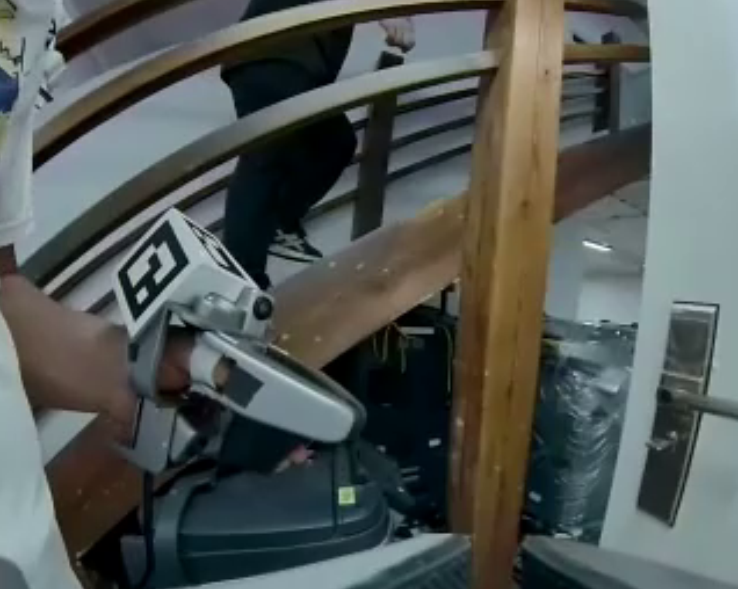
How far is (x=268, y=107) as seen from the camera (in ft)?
2.028

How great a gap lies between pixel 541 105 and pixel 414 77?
296 millimetres

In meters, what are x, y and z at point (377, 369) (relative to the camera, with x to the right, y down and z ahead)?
(0.022, 0.257, 1.214)

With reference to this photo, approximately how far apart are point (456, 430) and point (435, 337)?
0.493m

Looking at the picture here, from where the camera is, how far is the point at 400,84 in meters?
0.677

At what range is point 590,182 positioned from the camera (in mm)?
934

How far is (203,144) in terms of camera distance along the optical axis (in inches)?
23.28

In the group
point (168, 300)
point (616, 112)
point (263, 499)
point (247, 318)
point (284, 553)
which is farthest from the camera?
point (616, 112)

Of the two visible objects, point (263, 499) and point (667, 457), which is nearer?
point (667, 457)

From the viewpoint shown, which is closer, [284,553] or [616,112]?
[284,553]

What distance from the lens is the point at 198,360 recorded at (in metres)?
0.214

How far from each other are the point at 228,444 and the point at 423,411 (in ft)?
3.638

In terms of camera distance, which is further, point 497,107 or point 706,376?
point 497,107

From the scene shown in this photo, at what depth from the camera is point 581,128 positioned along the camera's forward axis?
2.418 m

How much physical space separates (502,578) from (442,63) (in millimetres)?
1271

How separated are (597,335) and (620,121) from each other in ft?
8.672

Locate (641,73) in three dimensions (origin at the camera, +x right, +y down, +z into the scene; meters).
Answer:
(2.350, -2.311, 2.514)

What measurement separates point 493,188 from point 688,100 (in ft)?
1.354

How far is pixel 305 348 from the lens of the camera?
736 mm

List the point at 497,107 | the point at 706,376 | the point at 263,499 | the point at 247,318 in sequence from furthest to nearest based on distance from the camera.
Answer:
the point at 497,107 > the point at 263,499 > the point at 706,376 > the point at 247,318

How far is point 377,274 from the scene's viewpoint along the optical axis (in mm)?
774

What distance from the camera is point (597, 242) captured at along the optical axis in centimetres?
296.2

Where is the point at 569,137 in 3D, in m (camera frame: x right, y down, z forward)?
(1.460, -1.306, 2.401)
